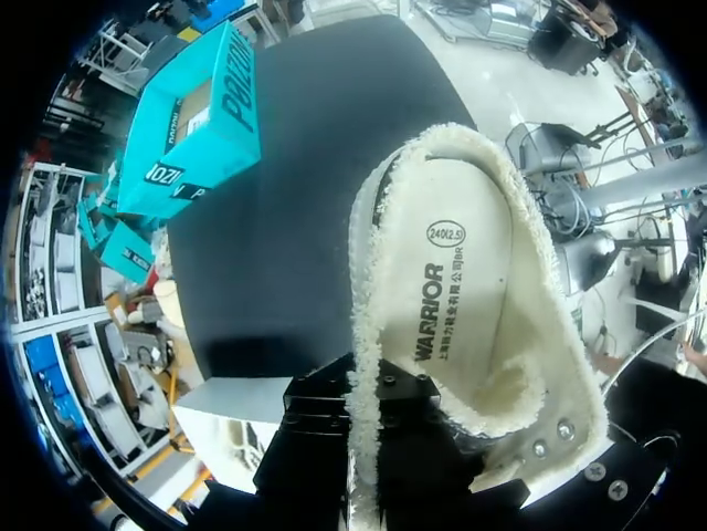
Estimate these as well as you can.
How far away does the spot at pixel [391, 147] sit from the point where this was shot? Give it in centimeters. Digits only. 33.6
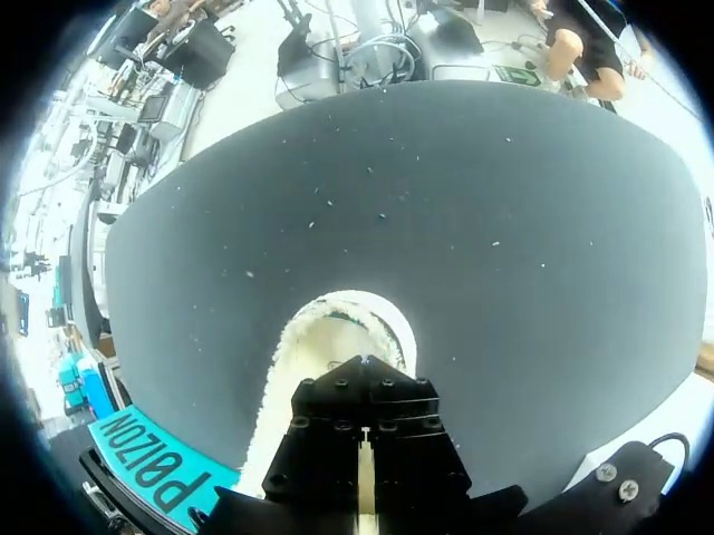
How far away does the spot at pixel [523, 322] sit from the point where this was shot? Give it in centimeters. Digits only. 12.6
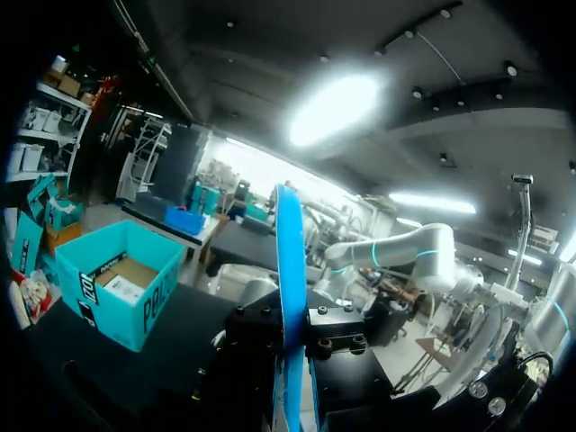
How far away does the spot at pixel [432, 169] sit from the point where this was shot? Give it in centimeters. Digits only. 315.3
